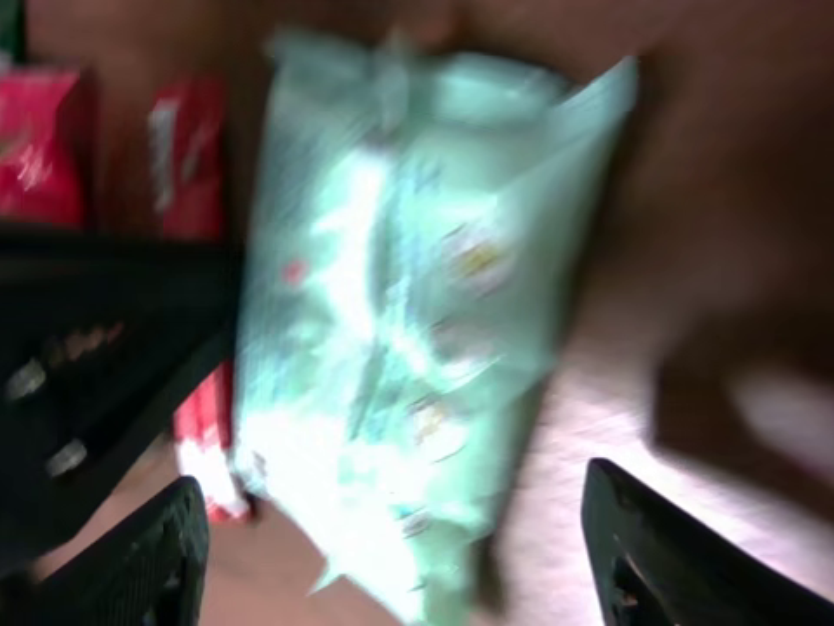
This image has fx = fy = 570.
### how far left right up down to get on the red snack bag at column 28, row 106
14.8 cm to the left, 5.2 cm up

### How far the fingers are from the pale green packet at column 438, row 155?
approx. 6.4 cm

